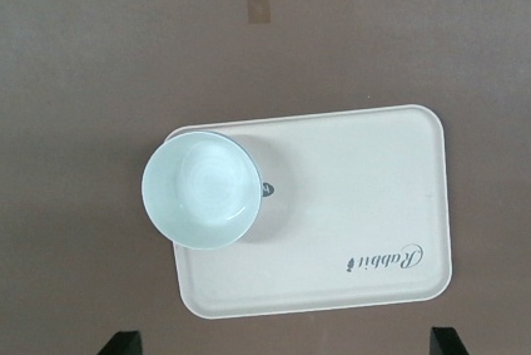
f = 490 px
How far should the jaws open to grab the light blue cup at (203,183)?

My estimate is 0.119 meters.

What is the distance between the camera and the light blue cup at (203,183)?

0.521 meters or so.

